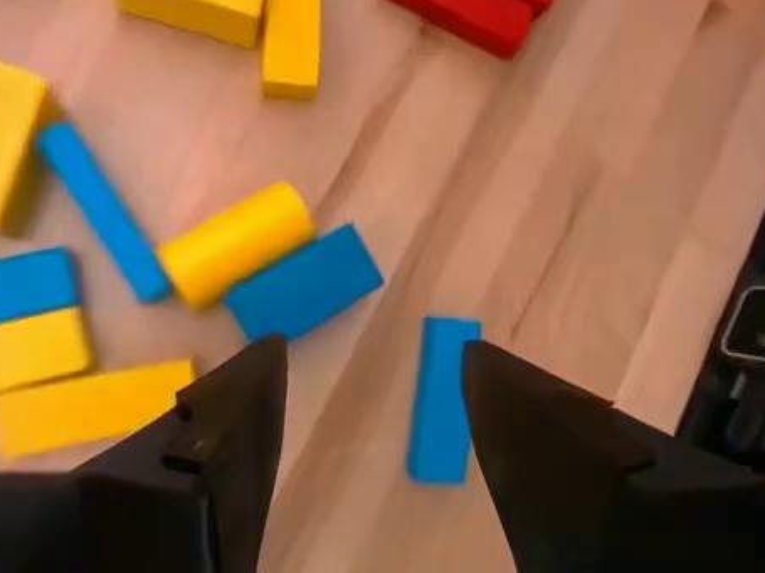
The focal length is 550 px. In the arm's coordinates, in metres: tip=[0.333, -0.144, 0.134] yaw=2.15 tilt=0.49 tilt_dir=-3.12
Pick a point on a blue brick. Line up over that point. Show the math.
Blue brick: at (303, 283)
Where the gripper would land: (267, 337)
Offset right in the image ≈ 0.010 m
Offset up in the image ≈ 0.023 m
Image right, in the arm's axes = (cos(yaw), sin(yaw)) = (cos(2.15), sin(2.15)) = (-0.547, 0.837)
Image up, in the arm's axes = (-sin(yaw), cos(yaw)) = (-0.837, -0.547)
Move = offset right × image right + offset up × image up = 0.010 × (-0.547, 0.837) + 0.023 × (-0.837, -0.547) = (-0.025, -0.004) m
New position = tip + move = (0.333, -0.144) + (-0.025, -0.004) = (0.308, -0.148) m
Length of the move = √((-0.025)² + (-0.004)²) = 0.025 m
Lined up to begin with (within 0.02 m)? 0.025 ≥ 0.02, so no
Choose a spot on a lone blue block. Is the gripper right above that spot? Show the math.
Lone blue block: at (444, 395)
Where the gripper would land: (267, 337)
Offset right in the image ≈ 0.079 m
Offset up in the image ≈ -0.028 m
Image right, in the arm's axes = (cos(yaw), sin(yaw)) = (cos(2.15), sin(2.15)) = (-0.547, 0.837)
Image up, in the arm's axes = (-sin(yaw), cos(yaw)) = (-0.837, -0.547)
Move = offset right × image right + offset up × image up = 0.079 × (-0.547, 0.837) + (-0.028) × (-0.837, -0.547) = (-0.020, 0.081) m
New position = tip + move = (0.333, -0.144) + (-0.020, 0.081) = (0.313, -0.063) m
Length of the move = √((-0.020)² + 0.081²) = 0.083 m
Lined up (within 0.02 m)? 0.083 ≥ 0.02, so no
